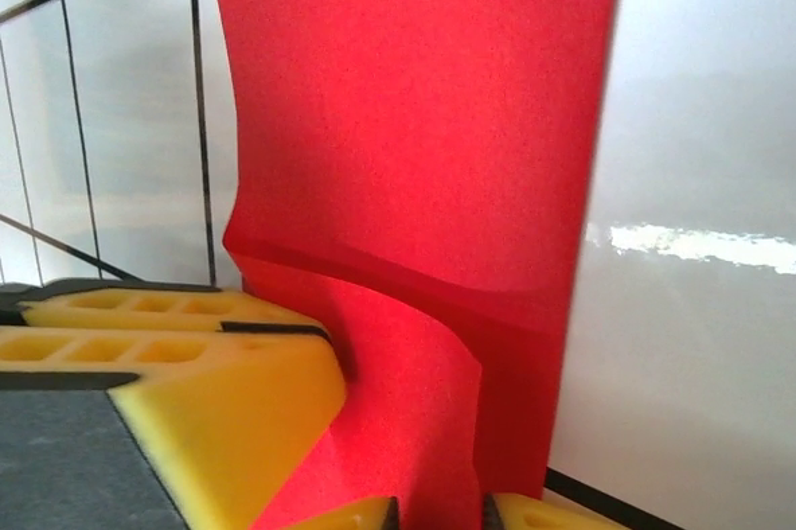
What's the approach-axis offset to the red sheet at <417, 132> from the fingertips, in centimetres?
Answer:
Roughly 2.9 cm ahead of the tips.
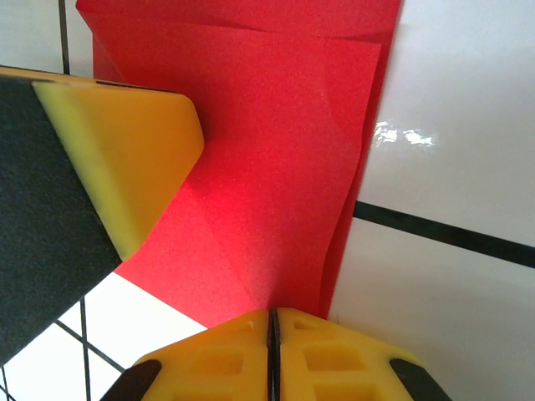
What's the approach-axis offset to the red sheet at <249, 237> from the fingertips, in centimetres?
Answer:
Roughly 1.1 cm ahead of the tips.
